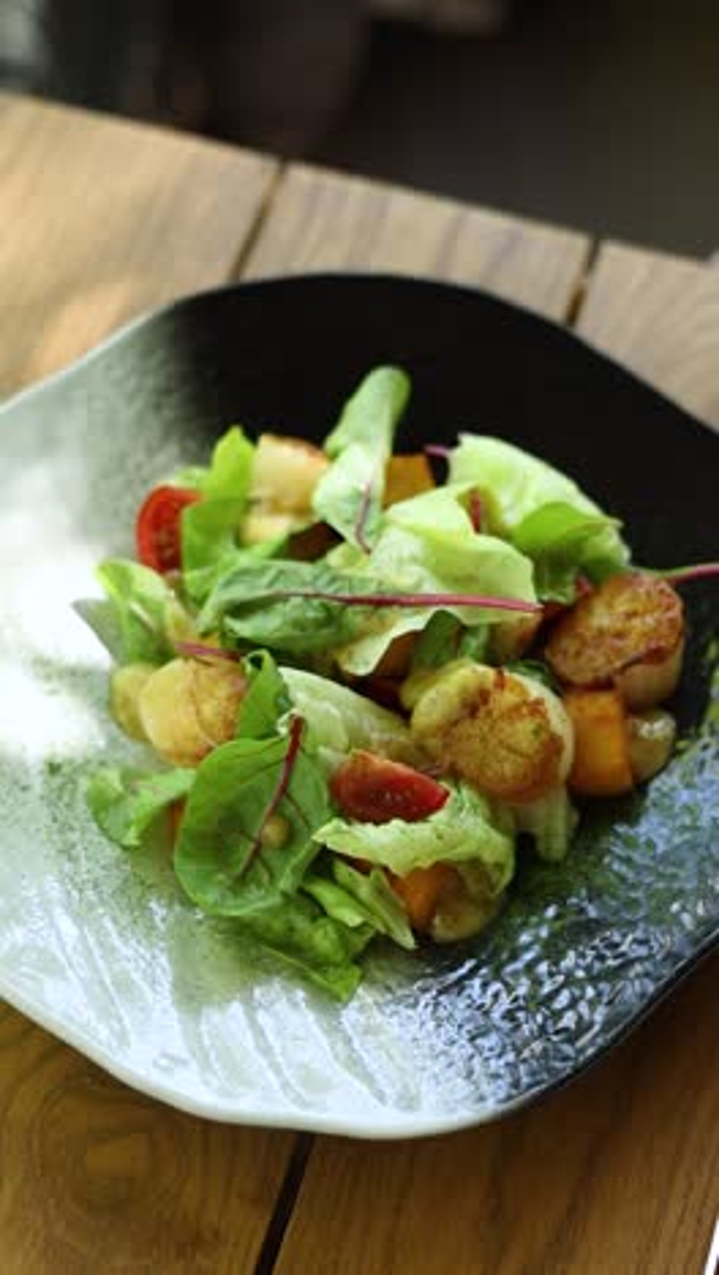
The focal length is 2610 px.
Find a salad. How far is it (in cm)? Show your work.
Position in the image: (374, 679)
Opposite edges: (91, 794), (657, 576)
Span in pixels = √((657 − 91)² + (794 − 576)²) = 607 px
True span ≈ 14.8 cm
Distance from the camera = focal length × true span / span in pixels = 2610 × 14.8 / 607 = 63.6 cm
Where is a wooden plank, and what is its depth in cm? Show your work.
Position in the image: (415, 241)
Opposite edges: (268, 216), (581, 268)
Span in pixels = √((581 − 268)² + (268 − 216)²) = 317 px
True span ≈ 9.9 cm
Distance from the camera = focal length × true span / span in pixels = 2610 × 9.9 / 317 = 81.5 cm
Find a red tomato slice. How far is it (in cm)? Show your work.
Position in the image: (385, 791)
Opposite edges: (330, 780), (445, 799)
Span in pixels = √((445 − 330)² + (799 − 780)²) = 117 px
True span ≈ 2.7 cm
Distance from the camera = focal length × true span / span in pixels = 2610 × 2.7 / 117 = 60.2 cm
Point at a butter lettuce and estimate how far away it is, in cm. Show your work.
Position in the image: (431, 840)
Opposite edges: (314, 835), (513, 840)
Span in pixels = √((513 − 314)² + (840 − 835)²) = 199 px
True span ≈ 4.6 cm
Distance from the camera = focal length × true span / span in pixels = 2610 × 4.6 / 199 = 60.3 cm
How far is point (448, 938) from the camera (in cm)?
61.4
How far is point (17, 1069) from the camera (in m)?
0.62
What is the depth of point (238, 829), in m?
0.61
